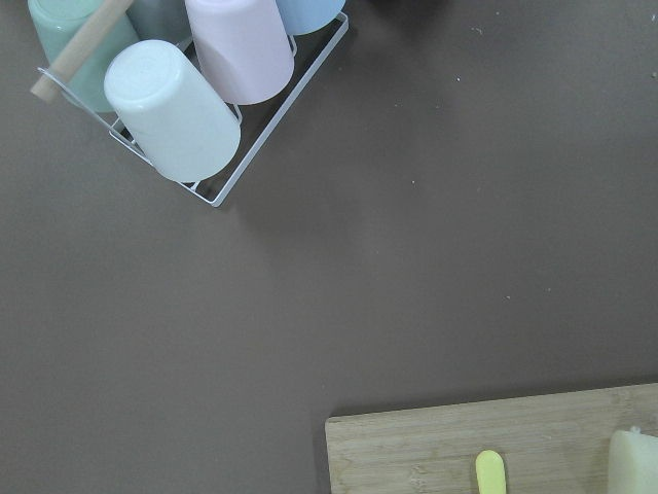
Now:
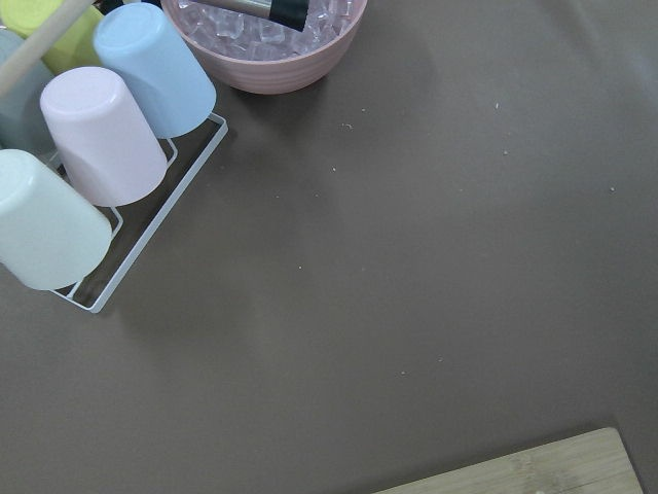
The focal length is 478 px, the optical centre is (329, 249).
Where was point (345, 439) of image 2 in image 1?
[443, 352]
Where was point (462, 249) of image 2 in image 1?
[588, 177]
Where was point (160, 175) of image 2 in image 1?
[288, 76]
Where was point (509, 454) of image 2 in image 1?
[605, 387]
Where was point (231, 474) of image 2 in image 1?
[334, 368]
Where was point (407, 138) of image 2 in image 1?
[544, 48]
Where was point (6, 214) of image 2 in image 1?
[156, 108]
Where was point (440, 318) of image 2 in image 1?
[554, 247]
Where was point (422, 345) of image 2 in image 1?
[530, 272]
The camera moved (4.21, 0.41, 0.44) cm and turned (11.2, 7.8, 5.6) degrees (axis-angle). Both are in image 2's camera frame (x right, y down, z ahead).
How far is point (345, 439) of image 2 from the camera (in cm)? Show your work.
In image 1: (443, 352)
Lens distortion: small
Without the rotation = (443, 352) rotated by (-11.2, -7.8, -5.6) degrees = (395, 442)
Parallax in x = 395 − 345 = 50 px
Pixels from centre = 395 − 329 = 66 px
Depth = (focal length × move right − pixels from centre × move ahead) / parallax = (478 × 4.21 − 66 × 0.44) / 50 = (2012.38 − 29.04) / 50 = 1983.34 / 50 = 39.7 cm
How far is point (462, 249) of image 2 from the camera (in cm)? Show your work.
In image 1: (588, 177)
Lens distortion: small
Without the rotation = (588, 177) rotated by (-11.2, -7.8, -5.6) degrees = (503, 252)
Parallax in x = 503 − 462 = 41 px
Pixels from centre = 503 − 329 = 174 px
Depth = (focal length × move right − pixels from centre × move ahead) / parallax = (478 × 4.21 − 174 × 0.44) / 41 = (2012.38 − 76.56) / 41 = 1935.82 / 41 = 47.2 cm
